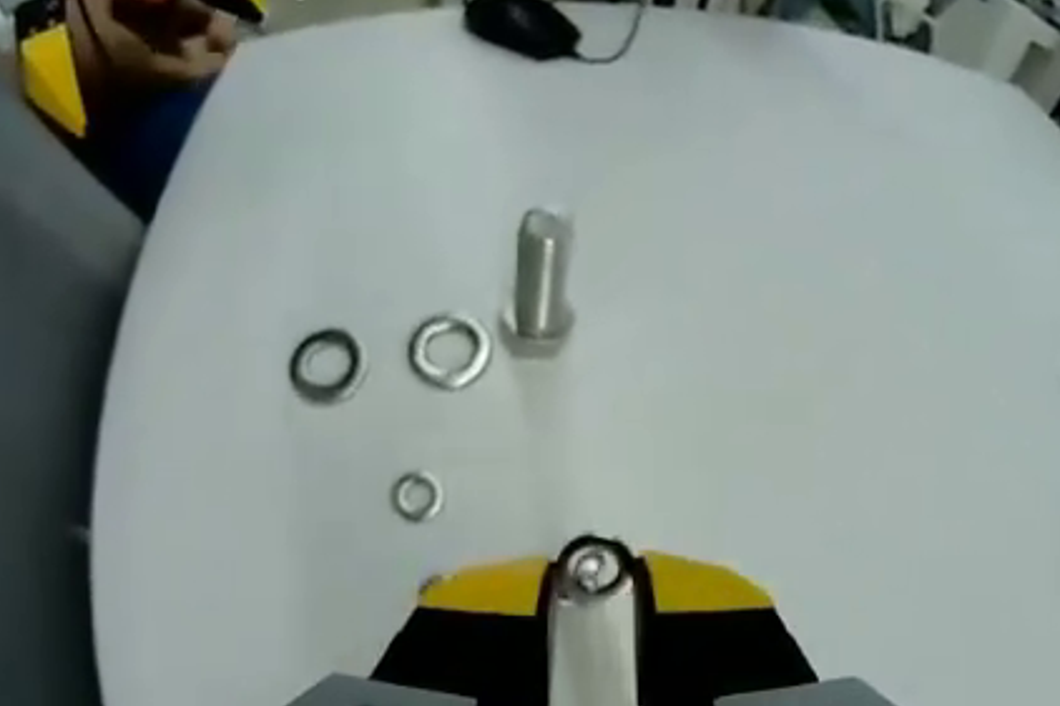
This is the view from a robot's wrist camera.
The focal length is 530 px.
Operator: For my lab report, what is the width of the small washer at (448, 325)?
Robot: 0.035 meters
